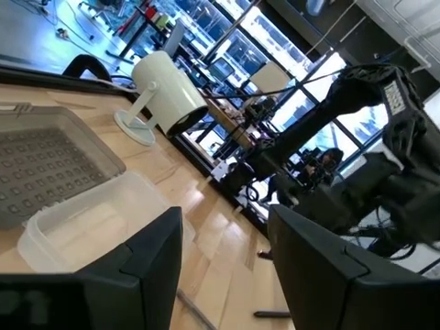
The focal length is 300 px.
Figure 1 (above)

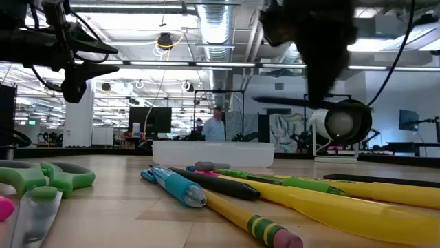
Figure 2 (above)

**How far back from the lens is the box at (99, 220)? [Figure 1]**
About 34.2cm

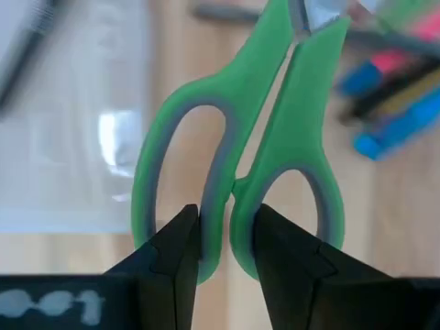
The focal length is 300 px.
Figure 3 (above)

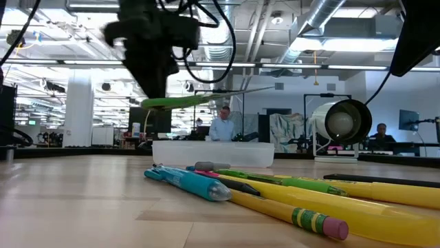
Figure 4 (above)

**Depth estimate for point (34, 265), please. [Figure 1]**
About 23.2cm

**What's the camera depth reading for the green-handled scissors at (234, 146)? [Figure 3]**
About 9.4cm

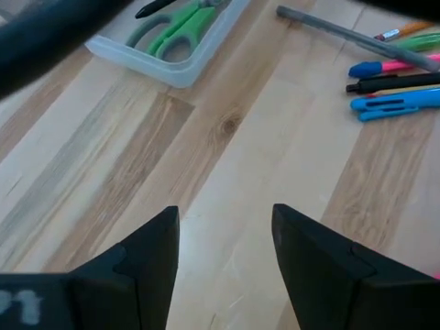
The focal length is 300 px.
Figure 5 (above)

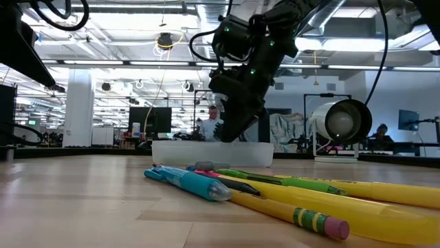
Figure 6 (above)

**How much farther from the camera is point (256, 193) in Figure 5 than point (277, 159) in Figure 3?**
12.7cm

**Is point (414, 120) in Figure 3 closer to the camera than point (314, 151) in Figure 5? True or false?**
True

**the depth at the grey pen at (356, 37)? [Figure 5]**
About 27.0cm

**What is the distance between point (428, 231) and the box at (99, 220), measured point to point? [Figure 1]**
About 38.3cm

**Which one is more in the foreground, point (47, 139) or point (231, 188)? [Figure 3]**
Point (231, 188)

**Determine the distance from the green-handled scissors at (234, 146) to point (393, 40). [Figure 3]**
About 13.8cm

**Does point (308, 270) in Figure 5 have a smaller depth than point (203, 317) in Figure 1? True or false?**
True

